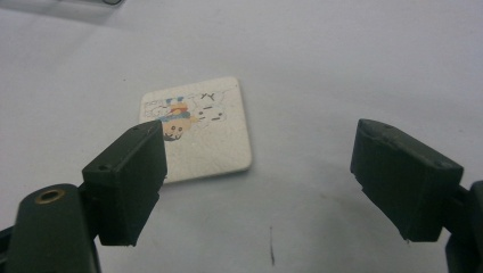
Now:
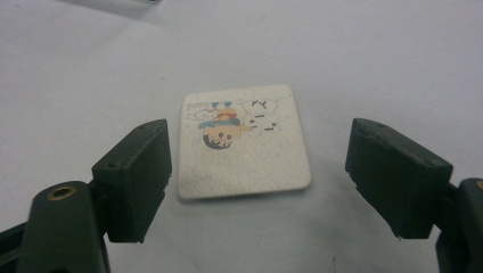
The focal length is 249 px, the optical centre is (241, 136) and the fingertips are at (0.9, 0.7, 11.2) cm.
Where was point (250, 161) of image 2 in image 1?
[198, 149]
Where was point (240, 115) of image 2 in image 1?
[191, 108]
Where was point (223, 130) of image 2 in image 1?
[175, 123]
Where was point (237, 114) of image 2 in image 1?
[188, 107]
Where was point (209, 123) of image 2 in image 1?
[163, 118]
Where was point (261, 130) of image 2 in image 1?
[208, 120]
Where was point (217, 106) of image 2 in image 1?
[170, 102]
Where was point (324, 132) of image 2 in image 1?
[267, 117]
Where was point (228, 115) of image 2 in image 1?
[180, 109]
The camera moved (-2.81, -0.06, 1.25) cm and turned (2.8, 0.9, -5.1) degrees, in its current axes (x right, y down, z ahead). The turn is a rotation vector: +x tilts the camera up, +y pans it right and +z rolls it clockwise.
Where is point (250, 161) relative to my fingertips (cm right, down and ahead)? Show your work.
Same point in image 1: (198, 149)
Lens distortion: small
Corrected for the turn = (198, 149) rotated by (-2.8, -0.9, 5.1) degrees = (192, 157)
Shift in x = 192 − 250 = -58 px
Pixels from centre = 192 − 241 = -49 px
Depth = (focal length × move right − pixels from centre × move ahead) ÷ shift = (249 × (-2.81) − (-49) × 1.25) ÷ (-58) = (-699.69 − (-61.25)) ÷ (-58) = -638.44 ÷ (-58) = 11.0 cm
Right of the camera = (x − centre x) × depth ÷ focal length = (250 − 241) × 11.0 ÷ 249 = 0.4 cm
Down from the camera = (y − centre y) × depth ÷ focal length = (161 − 136) × 11.0 ÷ 249 = 1.1 cm
Offset = (right, down, depth) − fingertips = (0.4, 1.1, 11.0) − (0.9, 0.7, 11.2) = (-0.5, 0.4, -0.2) cm
Would closing now pinch that exact spot? yes
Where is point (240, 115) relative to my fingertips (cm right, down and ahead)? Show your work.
Same point in image 1: (191, 108)
Lens distortion: small
Corrected for the turn = (191, 108) rotated by (-2.8, -0.9, 5.1) degrees = (189, 116)
Shift in x = 189 − 240 = -51 px
Pixels from centre = 189 − 241 = -52 px
Depth = (focal length × move right − pixels from centre × move ahead) ÷ shift = (249 × (-2.81) − (-52) × 1.25) ÷ (-51) = (-699.69 − (-65)) ÷ (-51) = -634.69 ÷ (-51) = 12.4 cm
Right of the camera = (x − centre x) × depth ÷ focal length = (240 − 241) × 12.4 ÷ 249 = 0.0 cm
Down from the camera = (y − centre y) × depth ÷ focal length = (115 − 136) × 12.4 ÷ 249 = -1.0 cm
Offset = (right, down, depth) − fingertips = (0.0, -1.0, 12.4) − (0.9, 0.7, 11.2) = (-0.9, -1.7, 1.2) cm
Would closing now pinch that exact spot? no
